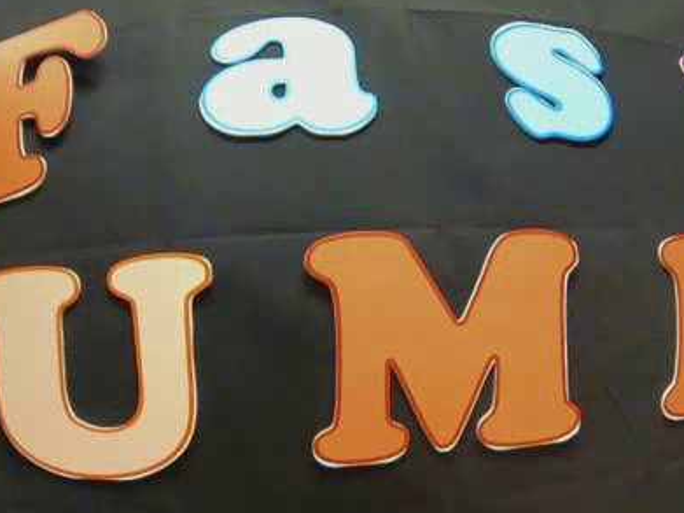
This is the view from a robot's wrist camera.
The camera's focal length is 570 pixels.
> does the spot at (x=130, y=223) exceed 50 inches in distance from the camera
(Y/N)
N
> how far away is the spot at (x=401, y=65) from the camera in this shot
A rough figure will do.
29 inches
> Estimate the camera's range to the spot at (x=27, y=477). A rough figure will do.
21 inches
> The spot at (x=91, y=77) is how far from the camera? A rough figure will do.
27 inches
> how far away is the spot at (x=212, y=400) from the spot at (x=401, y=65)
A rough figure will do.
22 inches
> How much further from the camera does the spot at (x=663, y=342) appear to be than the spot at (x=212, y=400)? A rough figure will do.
5 inches
